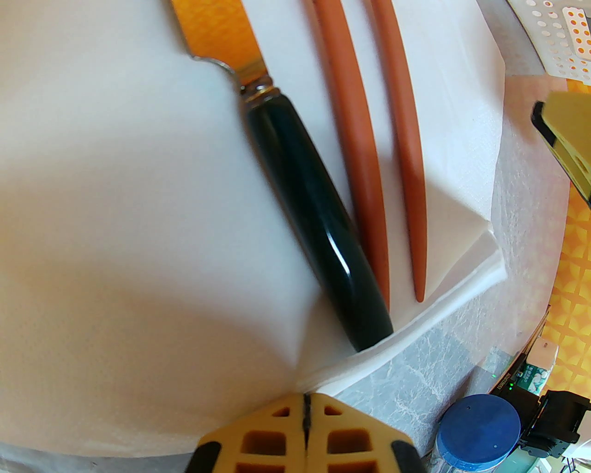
Estimate depth: pixel x=389, y=36.
A: 0.11 meters
B: 0.07 meters

B

depth of pixel x=483, y=373
A: 0.35 meters
B: 0.88 meters
C: 0.56 meters
D: 0.22 meters

D

Compute the depth of the knife at x=314, y=222 in camera coordinates.
A: 0.05 meters
B: 0.09 meters
C: 0.07 meters
D: 0.14 meters

C

Roughly how much farther back than pixel x=155, y=460 is pixel x=499, y=44?
A: 0.05 meters
B: 0.02 meters
C: 0.09 meters
D: 0.03 meters

A

Compare the depth of pixel x=483, y=75 and pixel x=349, y=80. Which is farther?
A: pixel x=349, y=80
B: pixel x=483, y=75

B

Could you work out the distance between pixel x=329, y=254 and pixel x=155, y=460?
A: 0.08 meters
B: 0.05 meters

A

How far into the scene is pixel x=329, y=254, counting from the camera?
A: 0.07 meters
B: 0.12 meters

A

